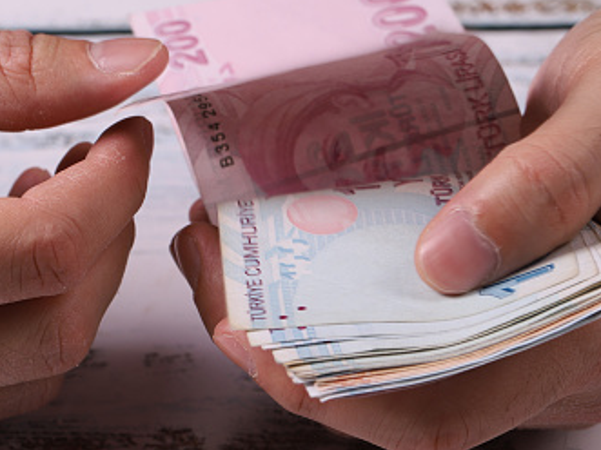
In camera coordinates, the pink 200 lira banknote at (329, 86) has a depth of 0.31 m.
